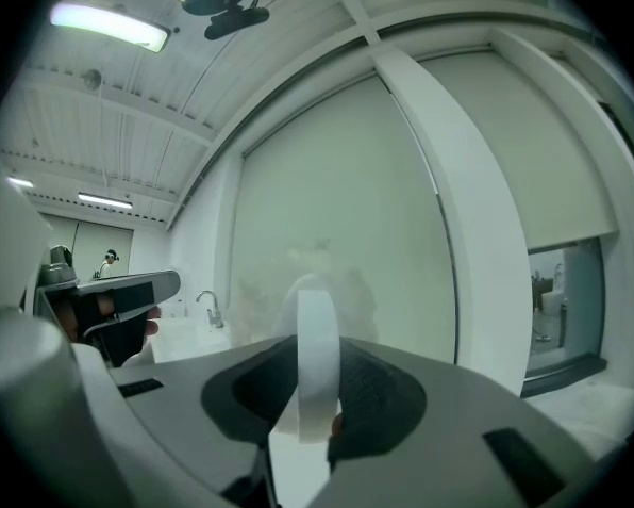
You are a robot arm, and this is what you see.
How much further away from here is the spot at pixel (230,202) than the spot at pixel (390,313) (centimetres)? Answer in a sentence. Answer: With the spot at pixel (390,313) set to zero depth, the spot at pixel (230,202) sits at 92.2 cm.
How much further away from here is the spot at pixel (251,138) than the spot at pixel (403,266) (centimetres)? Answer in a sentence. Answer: With the spot at pixel (403,266) set to zero depth, the spot at pixel (251,138) sits at 95.5 cm.
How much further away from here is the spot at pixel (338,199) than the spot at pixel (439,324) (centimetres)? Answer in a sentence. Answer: With the spot at pixel (439,324) set to zero depth, the spot at pixel (338,199) sits at 36.9 cm.
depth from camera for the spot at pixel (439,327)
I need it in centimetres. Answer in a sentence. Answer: The distance from the camera to the spot at pixel (439,327) is 49.4 cm.
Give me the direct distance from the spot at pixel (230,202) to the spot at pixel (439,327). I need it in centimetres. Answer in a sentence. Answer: The spot at pixel (230,202) and the spot at pixel (439,327) are 191.2 cm apart.
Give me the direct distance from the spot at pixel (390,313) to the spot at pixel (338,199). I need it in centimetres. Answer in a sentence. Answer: In the real scene, the spot at pixel (390,313) and the spot at pixel (338,199) are separated by 63.6 cm, point to point.
